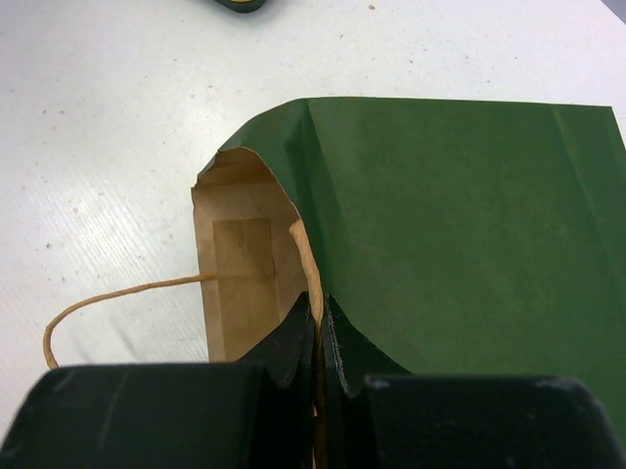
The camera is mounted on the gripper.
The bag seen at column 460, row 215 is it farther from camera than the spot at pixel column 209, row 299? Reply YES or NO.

NO

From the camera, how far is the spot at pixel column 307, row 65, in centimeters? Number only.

36.9

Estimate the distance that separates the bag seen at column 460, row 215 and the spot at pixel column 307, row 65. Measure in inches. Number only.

9.4

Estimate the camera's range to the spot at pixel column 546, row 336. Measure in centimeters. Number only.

21.2

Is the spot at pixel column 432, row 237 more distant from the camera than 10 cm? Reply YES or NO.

YES

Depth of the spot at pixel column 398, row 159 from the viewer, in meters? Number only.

0.201

